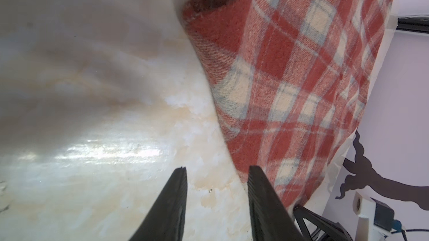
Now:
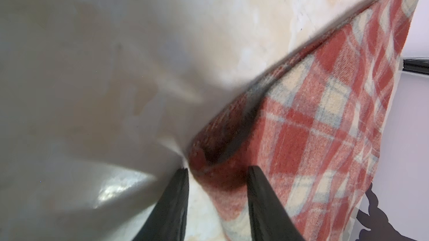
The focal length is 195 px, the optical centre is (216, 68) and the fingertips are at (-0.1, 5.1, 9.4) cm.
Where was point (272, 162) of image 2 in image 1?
[259, 57]
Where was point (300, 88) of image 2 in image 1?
out of view
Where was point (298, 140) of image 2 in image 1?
[283, 47]
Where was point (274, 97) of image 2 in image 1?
out of view
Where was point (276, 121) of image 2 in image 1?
[262, 18]
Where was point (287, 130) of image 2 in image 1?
[272, 32]
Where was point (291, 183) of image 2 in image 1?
[277, 87]
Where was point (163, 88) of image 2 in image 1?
out of view
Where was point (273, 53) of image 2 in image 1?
out of view
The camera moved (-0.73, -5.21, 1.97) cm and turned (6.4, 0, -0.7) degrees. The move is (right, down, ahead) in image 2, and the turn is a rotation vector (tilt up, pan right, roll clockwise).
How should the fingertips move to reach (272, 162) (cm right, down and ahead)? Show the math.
Same point in image 1: (259, 57)
Lens distortion: small, but non-square pixels can throw off triangulation
Estimated depth ≈ 13.9 cm
Right of the camera ≈ 4.1 cm
Down from the camera ≈ 6.3 cm
Offset = (right, down, depth) − fingertips = (4.1, 6.3, 13.9) − (-0.1, 5.1, 9.4) = (4.2, 1.2, 4.5) cm
Is that point where the fingertips would close? no
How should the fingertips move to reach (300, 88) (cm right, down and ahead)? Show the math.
Same point in image 1: out of view, so can't triangulate
Estimated depth ≈ 15.0 cm
Right of the camera = (x − centre x) × depth / focal length = (300 − 216) × 15.0 / 195 = 6.5 cm
Down from the camera = (y − centre y) × depth / focal length = (88 − 68) × 15.0 / 195 = 1.5 cm
Offset = (right, down, depth) − fingertips = (6.5, 1.5, 15.0) − (-0.1, 5.1, 9.4) = (6.6, -3.6, 5.6) cm
Is that point where the fingertips would close? no
